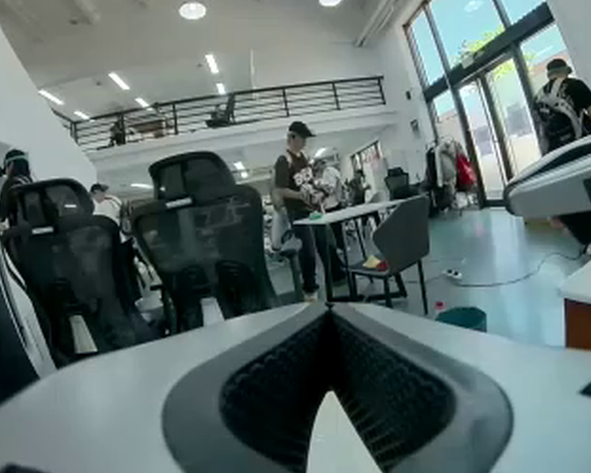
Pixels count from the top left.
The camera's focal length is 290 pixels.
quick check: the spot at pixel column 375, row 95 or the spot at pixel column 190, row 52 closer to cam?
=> the spot at pixel column 190, row 52
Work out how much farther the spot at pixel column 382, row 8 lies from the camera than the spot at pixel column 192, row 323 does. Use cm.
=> ~325 cm
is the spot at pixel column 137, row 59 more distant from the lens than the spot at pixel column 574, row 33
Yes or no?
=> yes
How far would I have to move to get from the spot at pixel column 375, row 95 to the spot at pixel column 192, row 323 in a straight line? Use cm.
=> ~630 cm
